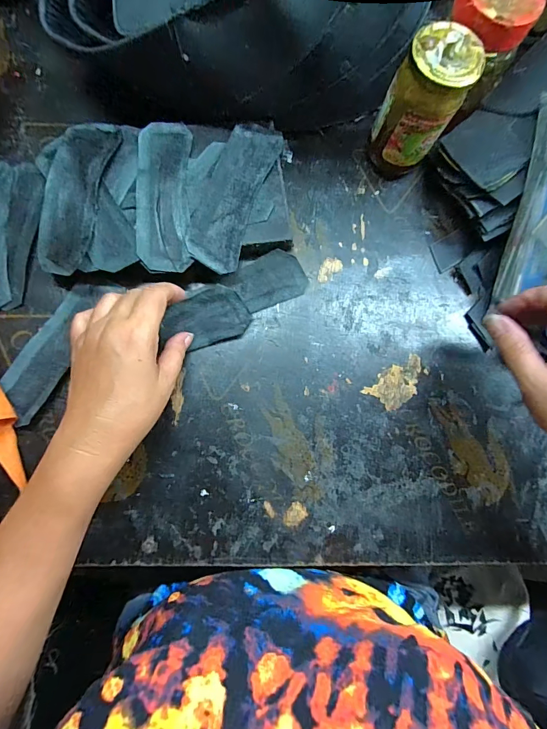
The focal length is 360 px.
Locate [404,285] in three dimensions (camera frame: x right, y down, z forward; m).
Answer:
(0.133, -0.081, 0.370)

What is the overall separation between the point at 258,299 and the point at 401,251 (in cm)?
15.7

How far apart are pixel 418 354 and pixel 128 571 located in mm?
539

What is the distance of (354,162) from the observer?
38.6cm

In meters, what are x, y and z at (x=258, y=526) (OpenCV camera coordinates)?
(-0.013, 0.143, 0.322)

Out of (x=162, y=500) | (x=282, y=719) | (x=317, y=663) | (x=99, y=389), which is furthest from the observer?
(x=162, y=500)

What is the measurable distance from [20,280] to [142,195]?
0.14 m

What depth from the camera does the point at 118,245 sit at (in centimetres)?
32.6

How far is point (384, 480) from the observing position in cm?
33.7

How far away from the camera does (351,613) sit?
0.26 m

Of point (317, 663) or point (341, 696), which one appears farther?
point (317, 663)

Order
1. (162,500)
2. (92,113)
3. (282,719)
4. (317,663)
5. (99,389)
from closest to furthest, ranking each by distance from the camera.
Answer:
(282,719)
(317,663)
(99,389)
(162,500)
(92,113)

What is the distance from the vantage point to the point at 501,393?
358 millimetres

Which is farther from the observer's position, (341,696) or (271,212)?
(271,212)

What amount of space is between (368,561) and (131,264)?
1.113 feet

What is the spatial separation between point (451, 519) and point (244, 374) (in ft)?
0.77

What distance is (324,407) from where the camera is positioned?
0.34 metres

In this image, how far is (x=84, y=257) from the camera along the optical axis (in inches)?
12.60

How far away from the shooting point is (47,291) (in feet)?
1.12

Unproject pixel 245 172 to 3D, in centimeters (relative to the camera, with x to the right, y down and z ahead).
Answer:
(-2.6, -18.2, 34.6)

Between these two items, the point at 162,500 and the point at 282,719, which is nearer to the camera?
the point at 282,719

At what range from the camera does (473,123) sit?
0.36 m

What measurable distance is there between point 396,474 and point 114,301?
28.9 centimetres
